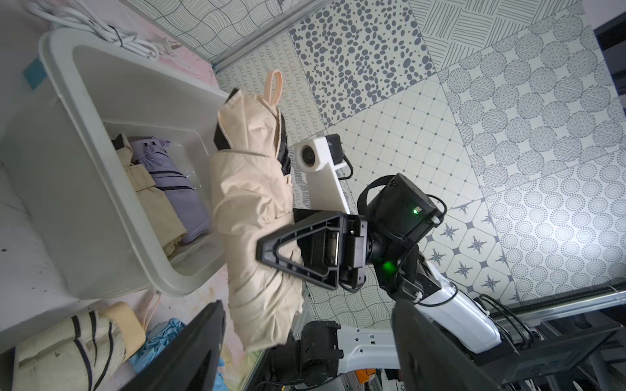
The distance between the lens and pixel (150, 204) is twenty-eight centimetres.
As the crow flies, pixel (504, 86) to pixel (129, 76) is eighty centimetres.
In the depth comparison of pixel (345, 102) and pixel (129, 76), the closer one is pixel (129, 76).
